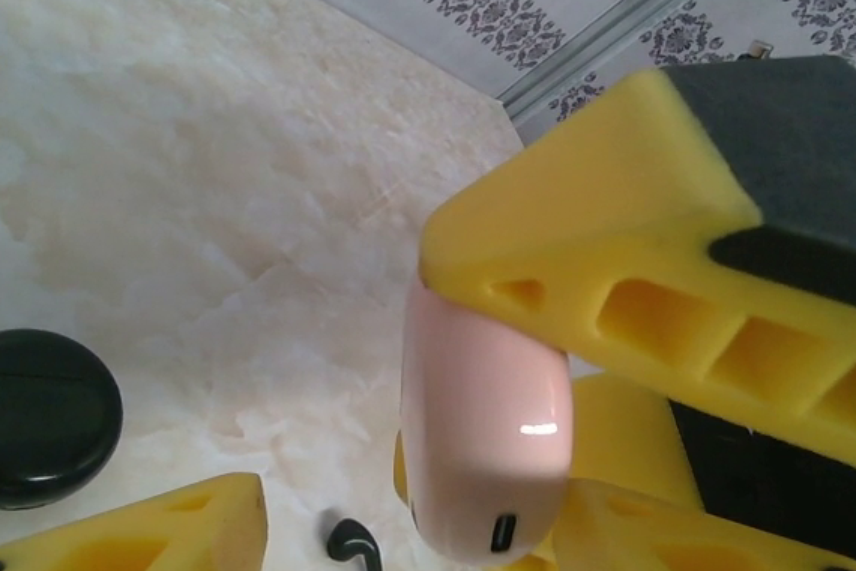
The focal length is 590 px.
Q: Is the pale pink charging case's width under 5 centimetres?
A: yep
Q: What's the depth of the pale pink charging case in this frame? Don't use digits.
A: seven centimetres
